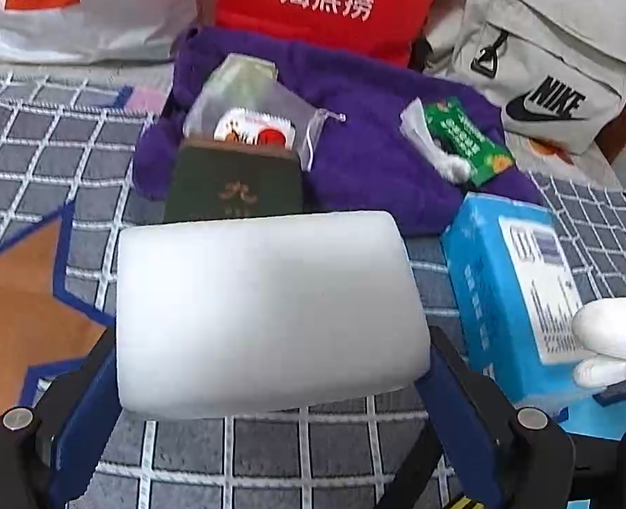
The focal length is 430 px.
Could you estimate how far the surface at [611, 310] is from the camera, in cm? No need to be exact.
Approx. 14 cm
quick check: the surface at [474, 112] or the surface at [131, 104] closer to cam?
The surface at [131, 104]
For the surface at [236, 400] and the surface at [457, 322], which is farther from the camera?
The surface at [457, 322]
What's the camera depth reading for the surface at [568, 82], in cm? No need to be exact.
Approx. 45 cm
